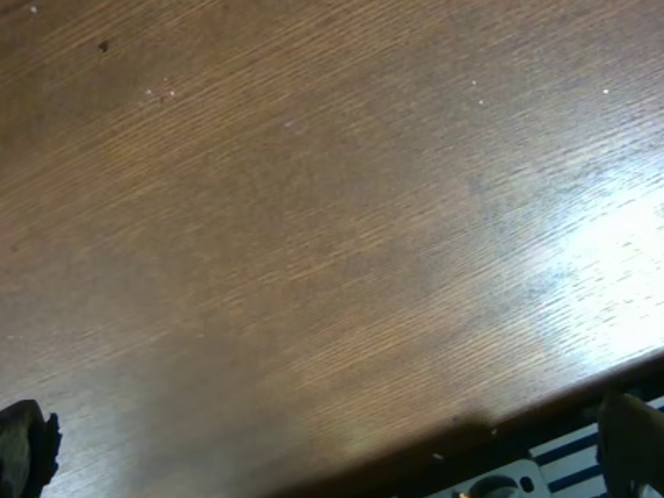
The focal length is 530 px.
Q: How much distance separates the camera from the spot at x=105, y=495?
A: 33 centimetres
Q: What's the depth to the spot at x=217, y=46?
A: 25 centimetres
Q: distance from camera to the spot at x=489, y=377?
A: 31 centimetres
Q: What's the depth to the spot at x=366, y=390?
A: 31 centimetres
